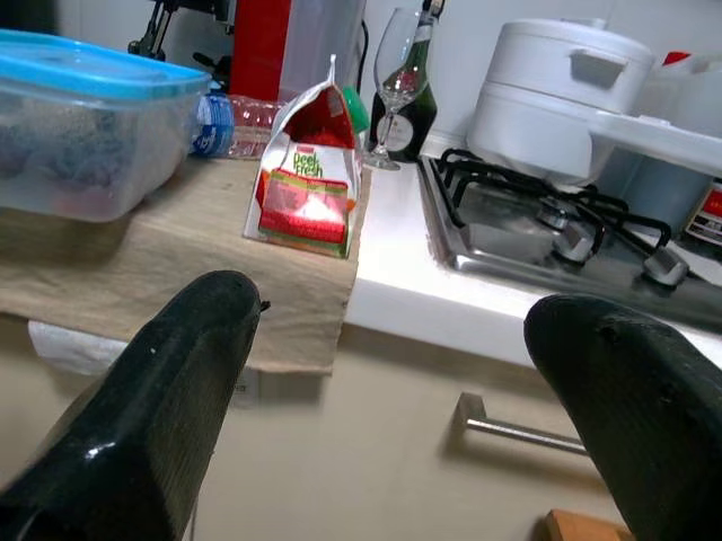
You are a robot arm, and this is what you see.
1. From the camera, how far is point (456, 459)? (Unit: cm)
34.9 cm.
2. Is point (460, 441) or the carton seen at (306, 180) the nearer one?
The carton seen at (306, 180).
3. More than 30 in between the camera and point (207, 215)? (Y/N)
N.
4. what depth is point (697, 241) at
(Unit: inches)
24.2 in.
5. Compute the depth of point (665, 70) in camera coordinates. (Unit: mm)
632 mm.
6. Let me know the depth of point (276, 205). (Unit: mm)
270 mm.
